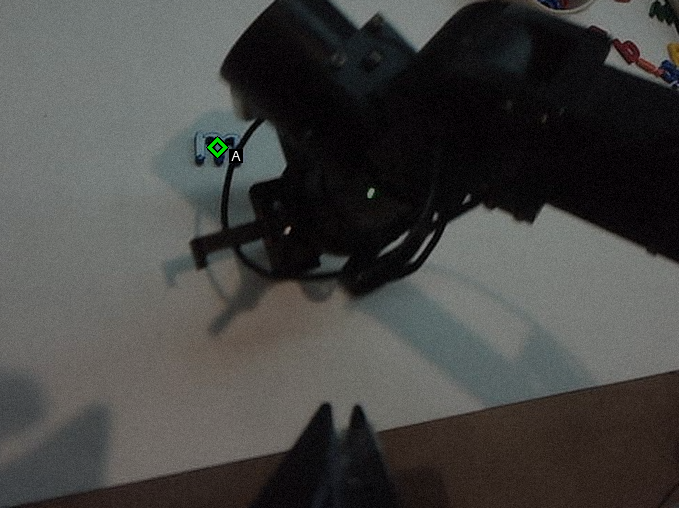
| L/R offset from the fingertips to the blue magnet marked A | Left 130 millimetres. |
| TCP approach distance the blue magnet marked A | 354 millimetres. |
